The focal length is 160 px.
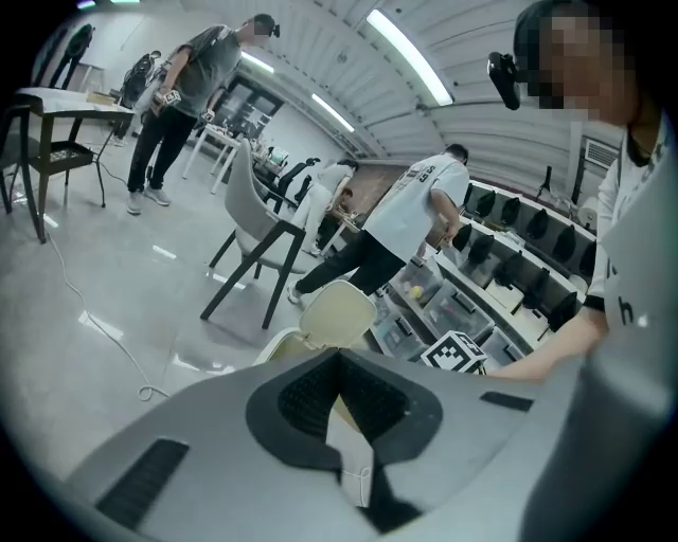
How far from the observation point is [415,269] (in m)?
1.221

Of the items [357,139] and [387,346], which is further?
[357,139]

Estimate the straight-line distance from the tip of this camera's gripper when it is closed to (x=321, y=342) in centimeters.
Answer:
44.4

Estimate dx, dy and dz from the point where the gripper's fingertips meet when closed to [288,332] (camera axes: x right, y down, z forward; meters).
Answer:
(-0.156, 0.140, 0.360)

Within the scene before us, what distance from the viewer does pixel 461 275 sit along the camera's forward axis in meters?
1.034

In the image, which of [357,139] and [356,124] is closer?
[356,124]

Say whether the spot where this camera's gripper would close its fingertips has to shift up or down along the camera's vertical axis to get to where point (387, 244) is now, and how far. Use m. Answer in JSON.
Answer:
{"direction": "up", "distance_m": 0.197}

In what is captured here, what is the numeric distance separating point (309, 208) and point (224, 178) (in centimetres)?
207.3

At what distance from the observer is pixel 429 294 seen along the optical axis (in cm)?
111.5

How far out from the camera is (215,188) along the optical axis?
178.4 centimetres

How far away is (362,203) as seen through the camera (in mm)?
3630

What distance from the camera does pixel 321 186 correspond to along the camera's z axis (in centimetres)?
194.4

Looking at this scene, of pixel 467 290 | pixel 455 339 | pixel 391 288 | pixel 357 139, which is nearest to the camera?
pixel 455 339

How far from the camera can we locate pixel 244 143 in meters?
0.452

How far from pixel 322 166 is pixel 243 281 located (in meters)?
4.639

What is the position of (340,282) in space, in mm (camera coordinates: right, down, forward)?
(12, 32, 457)

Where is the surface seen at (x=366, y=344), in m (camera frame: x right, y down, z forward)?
(0.279, 0.696, 1.420)

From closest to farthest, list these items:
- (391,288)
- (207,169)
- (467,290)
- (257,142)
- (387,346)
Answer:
(467,290)
(387,346)
(391,288)
(207,169)
(257,142)

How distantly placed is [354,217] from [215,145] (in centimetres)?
473.2

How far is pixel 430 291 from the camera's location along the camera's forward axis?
1110 millimetres

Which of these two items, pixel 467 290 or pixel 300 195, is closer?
pixel 467 290

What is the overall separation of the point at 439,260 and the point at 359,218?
2099 millimetres

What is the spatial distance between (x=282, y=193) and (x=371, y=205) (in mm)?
1984

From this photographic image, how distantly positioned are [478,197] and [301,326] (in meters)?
1.920

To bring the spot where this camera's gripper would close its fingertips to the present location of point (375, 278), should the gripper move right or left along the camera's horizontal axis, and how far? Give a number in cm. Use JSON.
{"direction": "right", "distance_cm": 21.8}

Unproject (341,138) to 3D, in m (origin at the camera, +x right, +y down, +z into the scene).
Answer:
(0.158, -4.023, 4.020)

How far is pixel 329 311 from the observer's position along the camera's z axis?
480mm
